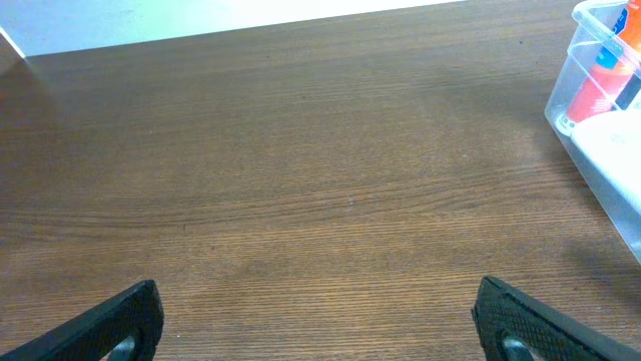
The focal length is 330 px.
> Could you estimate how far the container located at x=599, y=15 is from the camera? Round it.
26 cm.
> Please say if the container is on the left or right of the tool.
Right.
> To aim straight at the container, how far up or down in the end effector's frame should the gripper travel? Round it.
8 cm up.
